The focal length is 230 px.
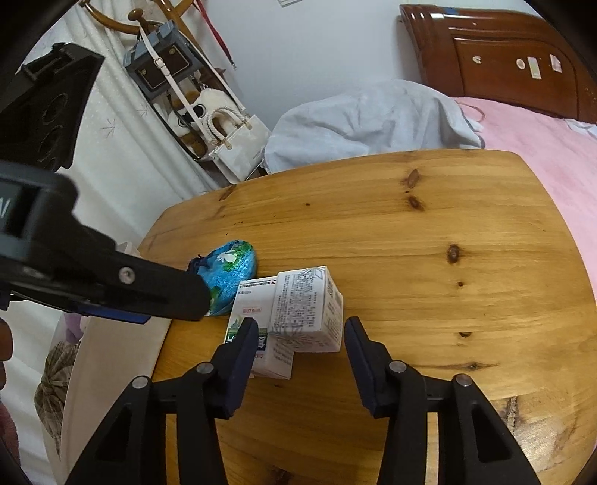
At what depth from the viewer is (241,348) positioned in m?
0.09

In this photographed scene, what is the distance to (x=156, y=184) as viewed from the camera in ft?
1.65

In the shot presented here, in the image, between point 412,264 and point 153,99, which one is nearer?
point 412,264

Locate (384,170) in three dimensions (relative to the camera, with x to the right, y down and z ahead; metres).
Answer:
(0.091, -0.091, 0.222)

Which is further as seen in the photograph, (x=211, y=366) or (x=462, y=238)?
(x=462, y=238)

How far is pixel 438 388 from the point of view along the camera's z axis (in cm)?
6.2

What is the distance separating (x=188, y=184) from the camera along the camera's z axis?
23.49 inches

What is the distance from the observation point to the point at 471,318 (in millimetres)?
109

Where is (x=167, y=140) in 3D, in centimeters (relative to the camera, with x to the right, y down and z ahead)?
(-38.5, -33.5, 52.6)

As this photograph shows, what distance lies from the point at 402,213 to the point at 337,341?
0.12 meters

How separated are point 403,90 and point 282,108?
0.51 m

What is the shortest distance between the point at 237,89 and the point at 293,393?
0.97m

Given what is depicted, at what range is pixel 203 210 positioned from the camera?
1.130 ft

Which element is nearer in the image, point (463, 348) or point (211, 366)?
point (211, 366)

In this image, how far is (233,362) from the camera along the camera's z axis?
0.262 feet

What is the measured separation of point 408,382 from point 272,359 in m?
0.08

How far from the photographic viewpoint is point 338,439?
0.335 ft
